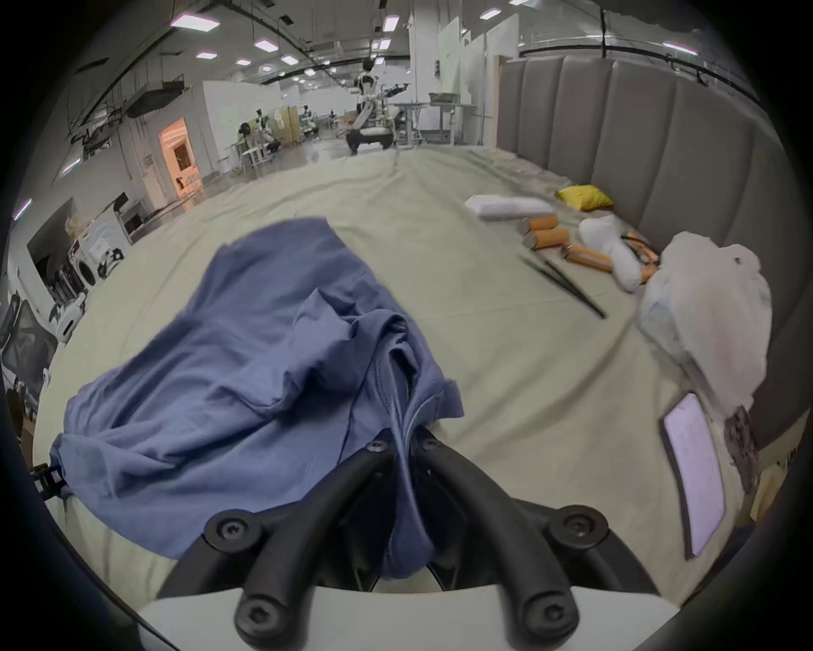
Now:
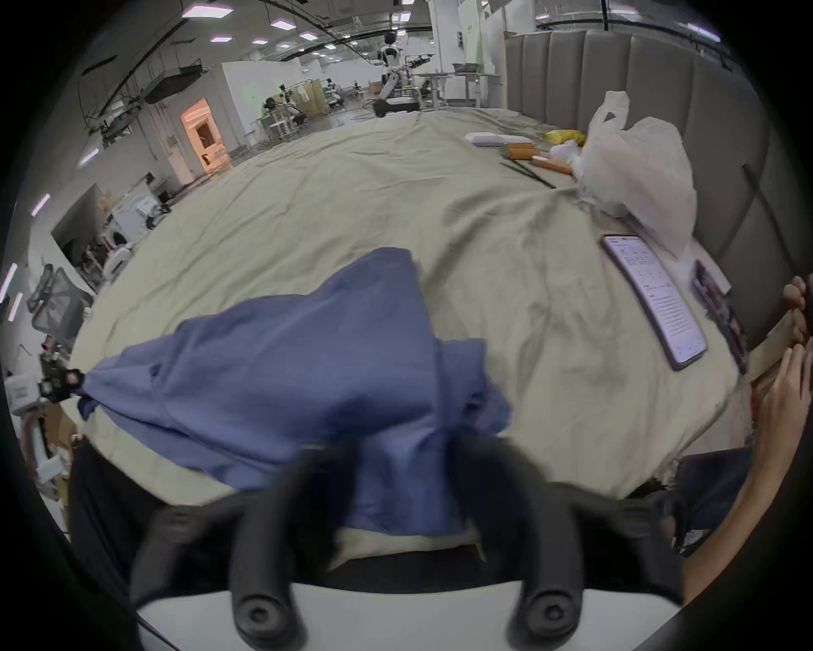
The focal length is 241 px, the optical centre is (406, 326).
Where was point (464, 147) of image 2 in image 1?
[469, 225]
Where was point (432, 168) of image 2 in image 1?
[429, 280]
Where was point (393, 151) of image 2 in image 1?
[364, 228]
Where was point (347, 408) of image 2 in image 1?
out of view
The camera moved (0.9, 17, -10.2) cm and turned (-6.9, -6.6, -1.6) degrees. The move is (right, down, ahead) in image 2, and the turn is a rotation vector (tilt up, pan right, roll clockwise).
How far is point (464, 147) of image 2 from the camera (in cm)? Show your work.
Same point in image 1: (469, 225)
Lens distortion: too large to triangulate
Depth by eye ≈ 36.5 cm
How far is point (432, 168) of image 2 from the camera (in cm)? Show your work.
Same point in image 1: (429, 280)
Lens distortion: too large to triangulate
Depth by eye ≈ 31.4 cm
